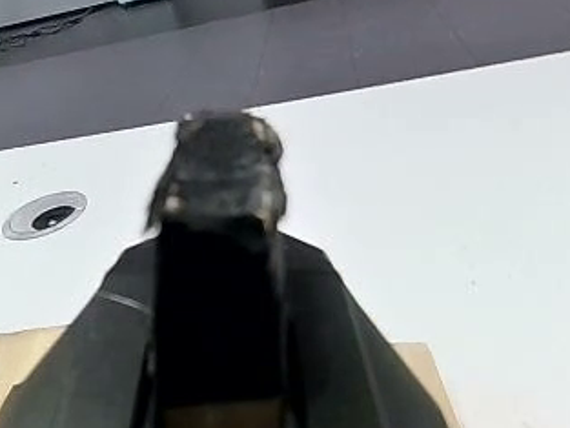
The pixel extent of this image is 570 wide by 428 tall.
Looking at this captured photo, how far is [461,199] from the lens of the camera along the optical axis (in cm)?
29.2

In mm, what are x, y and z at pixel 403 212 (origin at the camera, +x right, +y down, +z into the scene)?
(60, -1, 291)

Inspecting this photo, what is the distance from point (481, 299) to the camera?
0.752 feet

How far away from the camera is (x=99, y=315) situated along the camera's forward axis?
7.2cm

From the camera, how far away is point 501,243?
25.8 cm

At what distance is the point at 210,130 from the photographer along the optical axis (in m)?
0.08

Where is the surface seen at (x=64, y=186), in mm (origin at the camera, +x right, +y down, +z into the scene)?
(-161, -20, 388)

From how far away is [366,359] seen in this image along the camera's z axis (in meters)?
0.07

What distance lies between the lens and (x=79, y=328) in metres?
0.07

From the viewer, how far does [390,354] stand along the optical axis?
0.07 m

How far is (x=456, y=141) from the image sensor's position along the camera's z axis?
0.34 m

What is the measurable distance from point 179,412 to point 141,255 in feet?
0.08

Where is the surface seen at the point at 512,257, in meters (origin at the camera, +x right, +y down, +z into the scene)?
(0.096, 0.019, 0.248)
